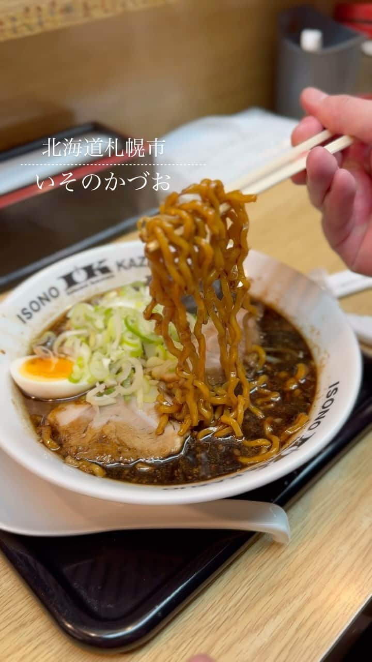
In the real scene, the soft boiled egg half near (46, 377) and the noodle lifted by chopsticks near (195, 273) are separated by 129 mm, point to point.
Comparing how far the soft boiled egg half and the surface at (308, 216) are from the camera, the nearer is the soft boiled egg half.
Measured point to point, the chashu pork slice near (113, 432) and the surface at (308, 216) are 344 mm apart.
The camera's distance to the noodle lifted by chopsticks comes out to 402 mm.
In camera coordinates, the chashu pork slice near (113, 432) has a depth of 447 mm.
The camera depth at the surface at (353, 494) is 433 mm.
The straight-line distance between the surface at (353, 494) and the surface at (180, 220) is 188 mm.
